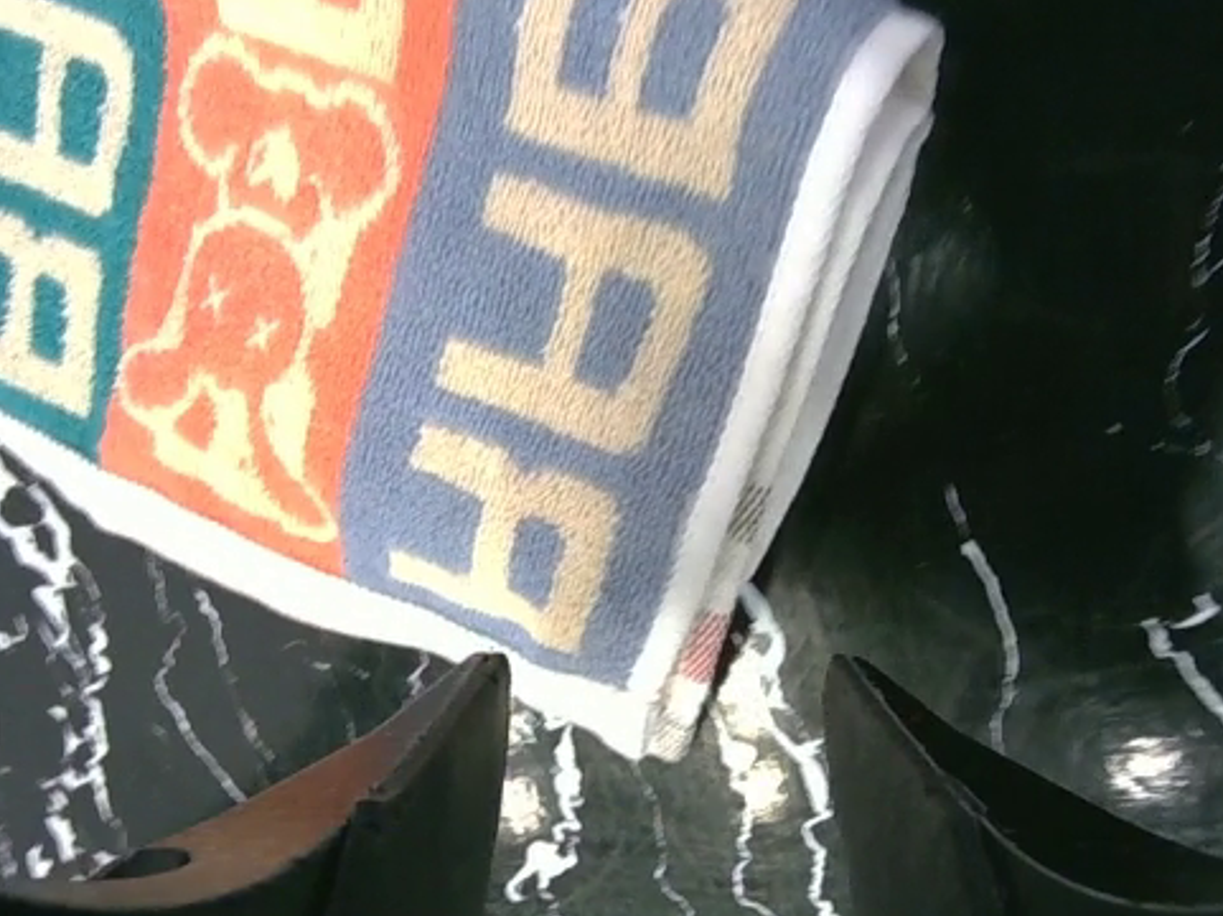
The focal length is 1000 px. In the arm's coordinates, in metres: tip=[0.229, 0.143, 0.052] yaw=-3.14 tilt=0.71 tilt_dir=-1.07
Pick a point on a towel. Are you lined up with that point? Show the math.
Towel: at (415, 276)
Spot straight below the gripper: (724, 627)
Offset right in the picture ≈ -0.050 m
Offset up in the picture ≈ 0.060 m
Picture right, in the arm's axes = (cos(yaw), sin(yaw)) = (cos(-3.14), sin(-3.14)) = (-1.000, -0.002)
Picture up, in the arm's axes = (-sin(yaw), cos(yaw)) = (0.002, -1.000)
Move = offset right × picture right + offset up × picture up = -0.050 × (-1.000, -0.002) + 0.060 × (0.002, -1.000) = (0.050, -0.060) m
Target = tip + move = (0.229, 0.143) + (0.050, -0.060) = (0.279, 0.083) m
Length of the move = √(0.050² + (-0.060)²) = 0.078 m
Lined up (within 0.02 m)? 0.078 ≥ 0.02, so no
